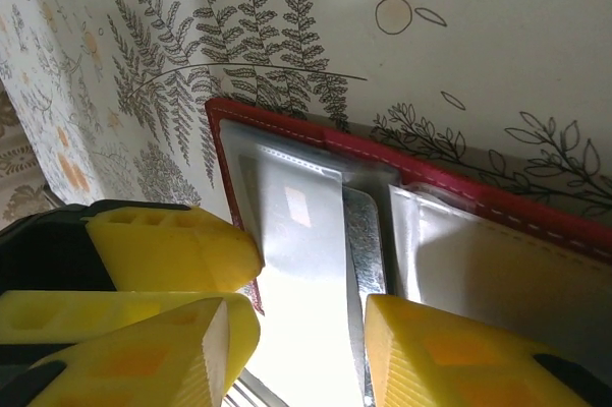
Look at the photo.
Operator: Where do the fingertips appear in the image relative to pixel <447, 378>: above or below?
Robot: above
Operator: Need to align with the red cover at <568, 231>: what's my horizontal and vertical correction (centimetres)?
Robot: right 4.9, up 3.0
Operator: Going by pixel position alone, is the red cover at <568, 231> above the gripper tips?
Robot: yes
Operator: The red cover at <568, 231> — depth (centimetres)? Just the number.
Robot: 7.1
